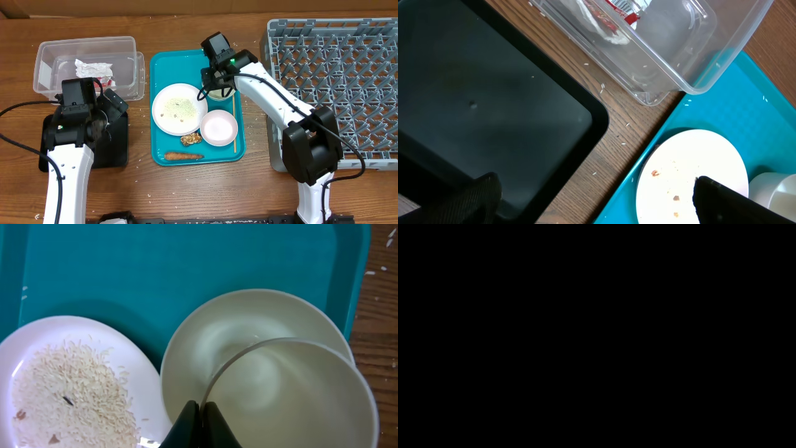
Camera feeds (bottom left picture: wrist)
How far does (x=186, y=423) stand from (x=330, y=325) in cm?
11.0

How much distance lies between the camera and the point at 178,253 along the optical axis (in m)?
0.182

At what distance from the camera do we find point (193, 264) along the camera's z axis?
0.181 m

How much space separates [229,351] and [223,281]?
2.35 inches

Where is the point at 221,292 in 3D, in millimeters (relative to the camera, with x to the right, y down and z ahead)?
(19, -37, 179)

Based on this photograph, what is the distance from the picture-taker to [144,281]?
0.615 ft

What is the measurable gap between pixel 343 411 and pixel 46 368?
0.232m

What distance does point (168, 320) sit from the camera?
18.6cm

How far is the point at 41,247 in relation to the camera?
200 millimetres

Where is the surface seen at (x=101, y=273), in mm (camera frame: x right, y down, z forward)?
(-90, -58, 193)

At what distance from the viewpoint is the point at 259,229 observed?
0.565 ft

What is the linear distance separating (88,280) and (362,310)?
23.7cm

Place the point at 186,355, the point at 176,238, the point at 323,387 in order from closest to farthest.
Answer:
the point at 323,387 → the point at 186,355 → the point at 176,238

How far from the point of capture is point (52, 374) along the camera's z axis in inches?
7.64

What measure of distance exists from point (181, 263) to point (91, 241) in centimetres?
8.8

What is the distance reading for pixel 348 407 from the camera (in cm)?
10.4

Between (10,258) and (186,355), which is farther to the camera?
(10,258)

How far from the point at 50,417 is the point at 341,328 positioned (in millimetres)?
263

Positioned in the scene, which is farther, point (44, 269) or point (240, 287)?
point (44, 269)

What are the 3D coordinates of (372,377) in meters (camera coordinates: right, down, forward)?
(0.141, 0.033, 0.168)

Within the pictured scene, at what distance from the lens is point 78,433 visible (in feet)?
0.636

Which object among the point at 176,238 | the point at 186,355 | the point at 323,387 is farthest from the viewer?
the point at 176,238

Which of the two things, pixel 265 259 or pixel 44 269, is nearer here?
pixel 265 259
